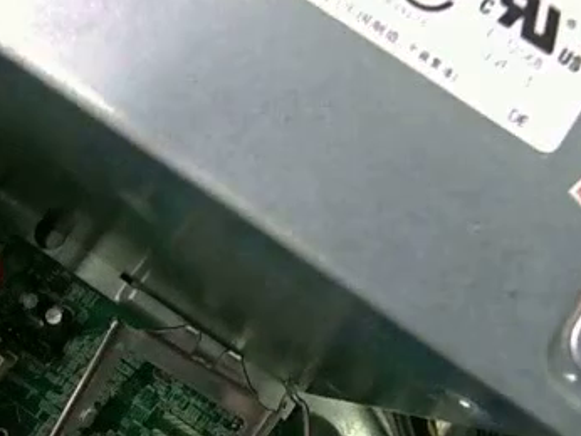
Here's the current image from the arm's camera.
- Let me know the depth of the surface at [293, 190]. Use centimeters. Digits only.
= 5.6
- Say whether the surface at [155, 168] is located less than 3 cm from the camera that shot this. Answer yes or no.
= No
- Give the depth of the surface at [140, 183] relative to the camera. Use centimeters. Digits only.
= 6.9
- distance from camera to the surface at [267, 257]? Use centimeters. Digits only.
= 6.3
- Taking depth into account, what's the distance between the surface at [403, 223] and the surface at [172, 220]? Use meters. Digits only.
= 0.030
